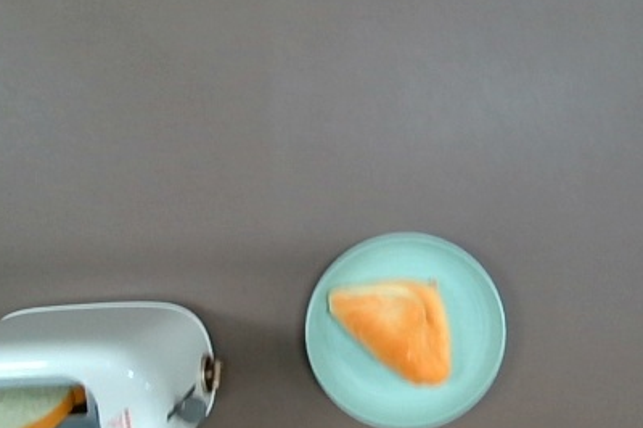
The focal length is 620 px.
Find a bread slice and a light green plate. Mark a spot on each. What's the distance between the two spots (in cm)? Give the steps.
Bread slice: pixel (397, 317), depth ≈ 61.0 cm
Light green plate: pixel (368, 391), depth ≈ 65.7 cm
Gap in the image plane ≈ 8.7 cm
Depth gap = 65.7 - 61.0 = 4.7 cm
Distance = √(gap in the image plane² + depth gap²) = √(8.7² + 4.7²) = 9.9 cm
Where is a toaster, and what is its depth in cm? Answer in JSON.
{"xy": [140, 358], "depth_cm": 50.3}
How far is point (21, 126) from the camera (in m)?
0.626
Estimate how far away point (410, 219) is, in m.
0.636
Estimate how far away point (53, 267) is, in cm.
64.9
